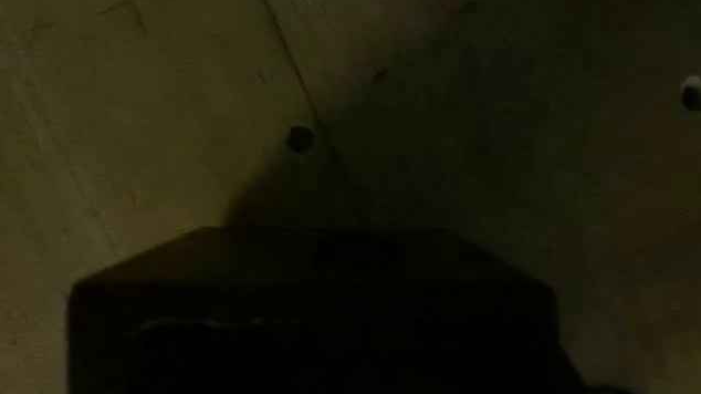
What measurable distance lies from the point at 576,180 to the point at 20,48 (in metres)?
0.184

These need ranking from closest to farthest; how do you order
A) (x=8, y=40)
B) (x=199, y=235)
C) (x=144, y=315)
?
(x=144, y=315)
(x=199, y=235)
(x=8, y=40)

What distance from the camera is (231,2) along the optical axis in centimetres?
26.5

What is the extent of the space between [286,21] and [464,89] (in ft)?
0.202

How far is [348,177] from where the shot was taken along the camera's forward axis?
267 mm

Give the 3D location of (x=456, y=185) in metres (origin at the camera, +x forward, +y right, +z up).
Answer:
(0.269, 0.035, 0.004)

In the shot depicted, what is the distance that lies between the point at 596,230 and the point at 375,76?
0.295 ft

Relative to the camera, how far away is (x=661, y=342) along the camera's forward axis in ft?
0.894

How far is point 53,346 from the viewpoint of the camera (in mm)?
261

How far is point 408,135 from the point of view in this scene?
0.879 feet

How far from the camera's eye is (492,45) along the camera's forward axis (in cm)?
26.9

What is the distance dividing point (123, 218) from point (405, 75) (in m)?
0.102

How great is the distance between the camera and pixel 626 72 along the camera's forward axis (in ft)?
0.892

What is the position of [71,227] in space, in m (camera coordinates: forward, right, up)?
(0.262, -0.090, -0.010)

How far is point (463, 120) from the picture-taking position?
0.269 meters

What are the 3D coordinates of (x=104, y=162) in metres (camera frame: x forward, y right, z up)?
(0.262, -0.079, 0.011)

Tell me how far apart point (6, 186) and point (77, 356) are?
0.148m

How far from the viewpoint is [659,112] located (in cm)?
27.2

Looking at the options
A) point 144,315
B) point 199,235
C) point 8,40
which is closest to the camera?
point 144,315

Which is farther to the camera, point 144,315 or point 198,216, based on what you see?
point 198,216

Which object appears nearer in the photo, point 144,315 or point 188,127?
point 144,315

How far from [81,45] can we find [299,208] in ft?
0.281

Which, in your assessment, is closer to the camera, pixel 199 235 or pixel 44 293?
pixel 199 235
